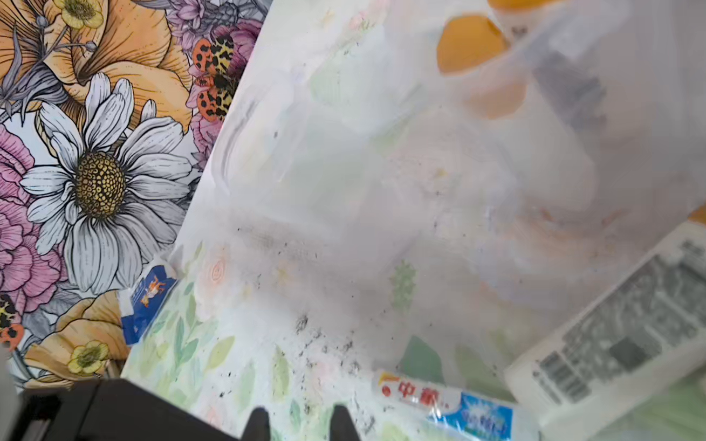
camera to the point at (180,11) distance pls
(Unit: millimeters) 589mm.
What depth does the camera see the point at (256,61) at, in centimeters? 58.4cm.
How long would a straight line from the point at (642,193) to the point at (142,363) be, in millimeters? 605mm.
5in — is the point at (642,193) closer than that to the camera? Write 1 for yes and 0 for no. 0
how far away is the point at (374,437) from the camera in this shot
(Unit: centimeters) 24.6cm.
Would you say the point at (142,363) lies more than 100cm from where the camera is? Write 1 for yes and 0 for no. 0
